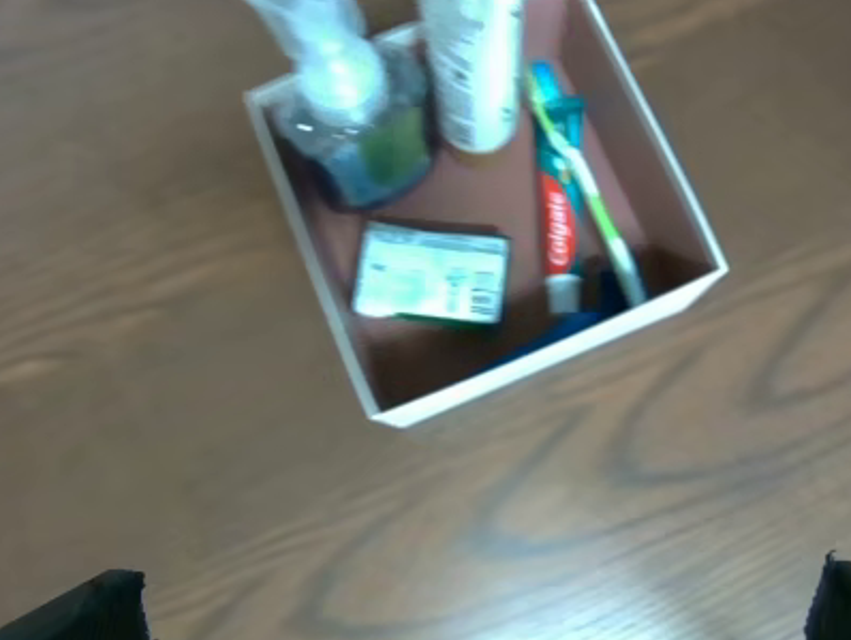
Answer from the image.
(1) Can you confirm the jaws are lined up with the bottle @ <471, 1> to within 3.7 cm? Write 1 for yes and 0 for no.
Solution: 0
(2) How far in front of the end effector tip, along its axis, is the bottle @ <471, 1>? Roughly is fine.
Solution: 26 cm along the approach axis.
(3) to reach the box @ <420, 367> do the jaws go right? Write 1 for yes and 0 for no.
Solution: 0
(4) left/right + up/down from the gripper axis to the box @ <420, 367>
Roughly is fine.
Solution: Move 3 cm left and 12 cm down.
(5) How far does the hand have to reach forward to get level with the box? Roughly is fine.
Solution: It's 31 cm.
